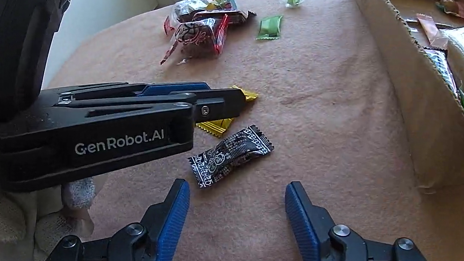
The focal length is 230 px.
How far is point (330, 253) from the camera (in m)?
0.069
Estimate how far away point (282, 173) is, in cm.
13.4
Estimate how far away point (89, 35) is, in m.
0.520
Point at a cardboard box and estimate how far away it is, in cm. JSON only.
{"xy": [416, 100], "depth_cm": 9.4}
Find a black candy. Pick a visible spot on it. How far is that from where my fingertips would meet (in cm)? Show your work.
Where the fingertips would meet: pixel (236, 190), depth ≈ 12.9 cm
Black candy: pixel (232, 155), depth ≈ 14.1 cm
Ahead = object depth - fingertip depth = 14.1 - 12.9 = 1.2 cm
Right of the fingertips ≈ -0.3 cm
Down from the fingertips ≈ -1.9 cm
Distance = sqrt(ahead^2 + right^2 + down^2) = sqrt(1.2^2 + (-0.3)^2 + (-1.9)^2) = 2.3 cm
